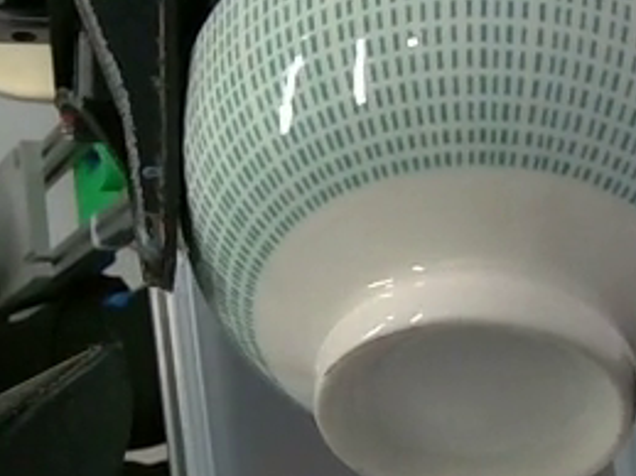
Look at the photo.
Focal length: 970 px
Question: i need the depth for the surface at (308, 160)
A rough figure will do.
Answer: I'd estimate 14 centimetres.

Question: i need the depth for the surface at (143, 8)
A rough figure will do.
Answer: I'd estimate 17 centimetres.

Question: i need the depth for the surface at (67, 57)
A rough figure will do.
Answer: I'd estimate 23 centimetres.

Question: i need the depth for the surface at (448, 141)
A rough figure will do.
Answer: I'd estimate 13 centimetres.

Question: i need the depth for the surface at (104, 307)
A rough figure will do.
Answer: I'd estimate 103 centimetres.

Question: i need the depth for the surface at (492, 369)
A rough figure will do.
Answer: I'd estimate 14 centimetres.

